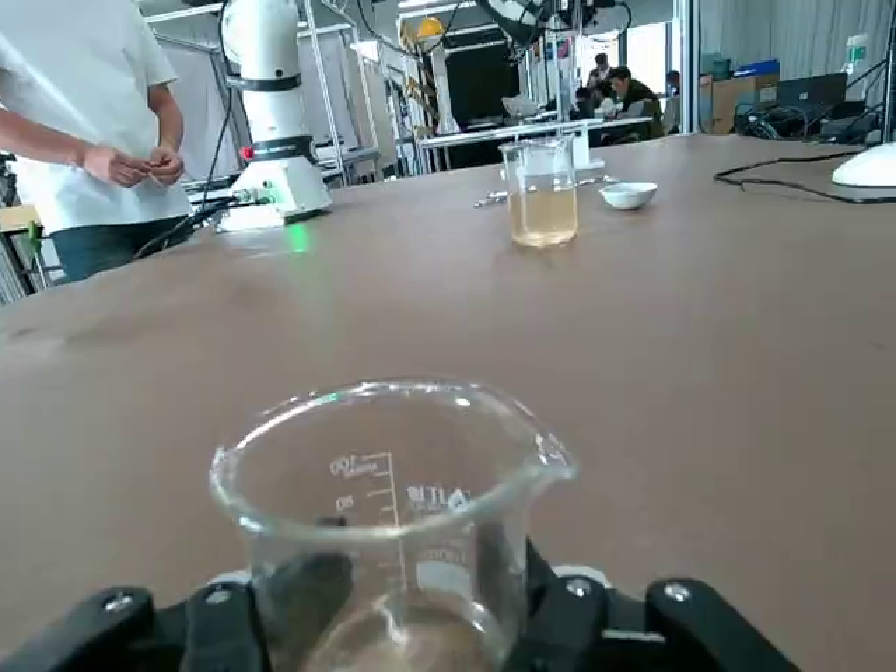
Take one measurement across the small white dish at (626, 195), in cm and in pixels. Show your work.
Actual span ≈ 5.7 cm
Edge pixels: (604, 196), (653, 196)
Apparent span = 653 - 604 = 49 px
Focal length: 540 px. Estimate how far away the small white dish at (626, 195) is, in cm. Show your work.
Depth = focal length × actual span / apparent span = 540 × 5.7 / 49 = 62.8 cm
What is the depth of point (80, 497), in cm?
23.3
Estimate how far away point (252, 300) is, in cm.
51.9
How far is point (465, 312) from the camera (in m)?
0.391
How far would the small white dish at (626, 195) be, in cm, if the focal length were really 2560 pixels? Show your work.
Depth = focal length × actual span / apparent span = 2560 × 5.7 / 49 = 297.8 cm
